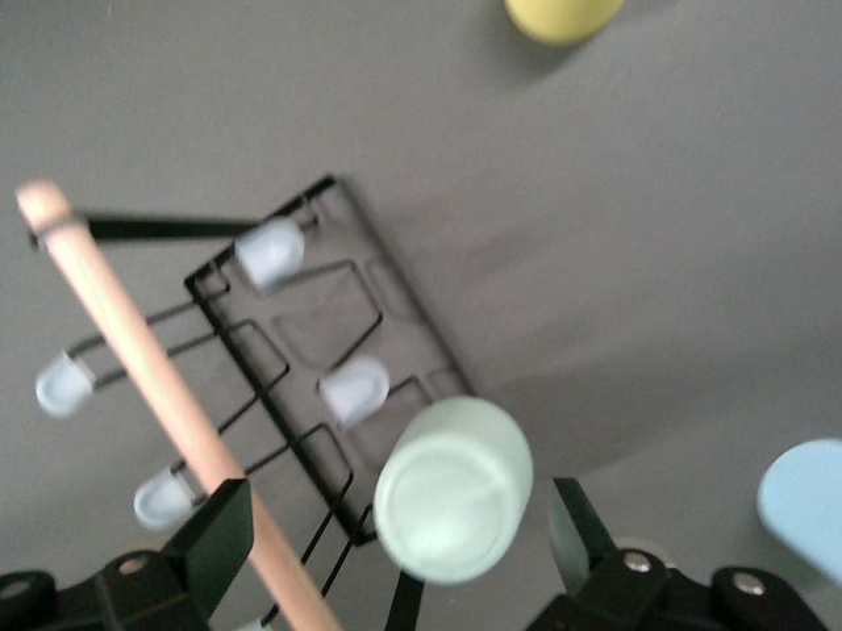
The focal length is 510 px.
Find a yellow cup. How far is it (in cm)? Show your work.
Pixel: (554, 23)
Edge pixels: (513, 22), (608, 22)
Apparent span = 608 - 513 = 95 px
Physical span: about 5.6 cm
Distance from the camera = focal length * physical span / apparent span = 510 * 5.6 / 95 = 30.1 cm
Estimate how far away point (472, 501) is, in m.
0.18
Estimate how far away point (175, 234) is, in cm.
24.3
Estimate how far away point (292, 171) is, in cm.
33.9
